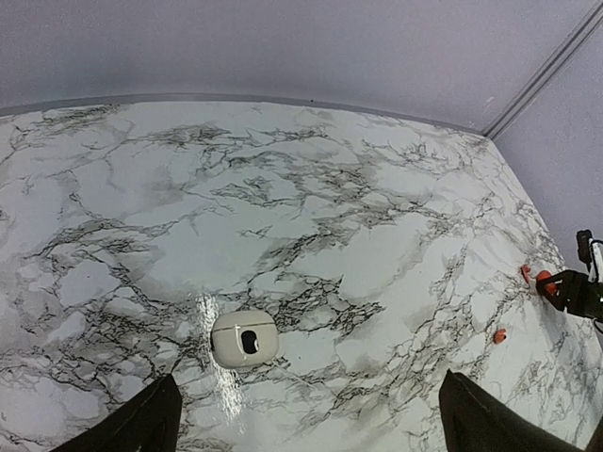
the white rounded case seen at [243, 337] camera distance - 236 mm
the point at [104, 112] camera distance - 324 mm
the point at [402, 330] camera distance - 318 mm
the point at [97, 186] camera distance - 276 mm
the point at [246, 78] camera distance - 423 mm
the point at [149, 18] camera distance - 290 mm
